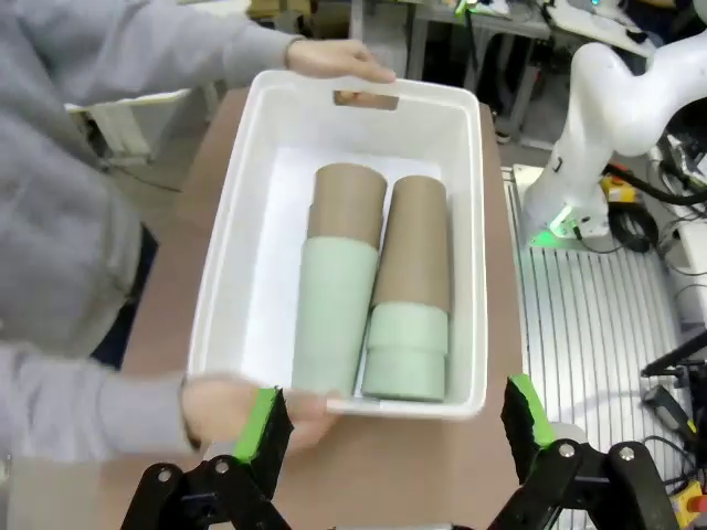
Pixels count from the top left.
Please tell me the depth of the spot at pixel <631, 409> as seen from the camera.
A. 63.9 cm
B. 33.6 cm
A
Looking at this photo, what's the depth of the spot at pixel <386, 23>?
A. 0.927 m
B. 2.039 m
B
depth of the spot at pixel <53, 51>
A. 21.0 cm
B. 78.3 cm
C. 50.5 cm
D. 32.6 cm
D
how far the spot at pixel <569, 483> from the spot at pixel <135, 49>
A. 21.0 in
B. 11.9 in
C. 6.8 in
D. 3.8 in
A
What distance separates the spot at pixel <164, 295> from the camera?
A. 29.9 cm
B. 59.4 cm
B
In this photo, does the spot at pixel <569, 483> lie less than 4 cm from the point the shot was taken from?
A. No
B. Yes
A
